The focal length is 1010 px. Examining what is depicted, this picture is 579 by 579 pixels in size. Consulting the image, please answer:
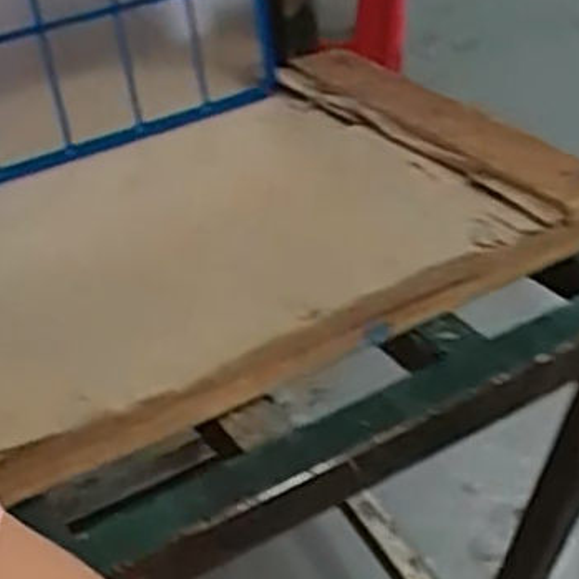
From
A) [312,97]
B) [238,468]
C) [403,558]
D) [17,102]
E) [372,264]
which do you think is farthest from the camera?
[403,558]

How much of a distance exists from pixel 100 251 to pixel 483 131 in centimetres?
26.0

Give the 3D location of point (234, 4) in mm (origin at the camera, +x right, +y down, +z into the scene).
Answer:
(-40, -206, 726)

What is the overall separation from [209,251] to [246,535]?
0.660 feet

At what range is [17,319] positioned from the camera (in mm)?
621

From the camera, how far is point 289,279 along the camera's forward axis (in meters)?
0.579

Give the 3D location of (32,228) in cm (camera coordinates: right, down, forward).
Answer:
(-16.8, -4.0, 65.8)

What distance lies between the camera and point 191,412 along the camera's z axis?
494 mm

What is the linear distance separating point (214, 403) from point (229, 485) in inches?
1.76

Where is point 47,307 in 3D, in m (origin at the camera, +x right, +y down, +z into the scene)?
(-0.149, 0.011, 0.619)

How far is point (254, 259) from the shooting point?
0.602 m

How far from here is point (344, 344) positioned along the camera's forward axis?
21.03 inches

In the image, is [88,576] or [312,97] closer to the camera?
[88,576]

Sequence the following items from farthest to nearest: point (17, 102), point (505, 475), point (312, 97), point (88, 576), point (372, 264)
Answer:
point (505, 475), point (312, 97), point (17, 102), point (372, 264), point (88, 576)

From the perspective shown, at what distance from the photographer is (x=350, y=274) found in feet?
1.861

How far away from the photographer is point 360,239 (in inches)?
23.30

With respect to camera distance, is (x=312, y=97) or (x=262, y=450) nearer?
(x=262, y=450)

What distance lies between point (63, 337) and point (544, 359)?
0.282 m

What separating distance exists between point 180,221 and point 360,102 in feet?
0.554

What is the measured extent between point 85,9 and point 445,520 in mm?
713

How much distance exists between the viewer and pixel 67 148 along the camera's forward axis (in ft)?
2.265

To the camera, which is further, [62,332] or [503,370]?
[62,332]

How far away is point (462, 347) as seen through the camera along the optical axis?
554 mm
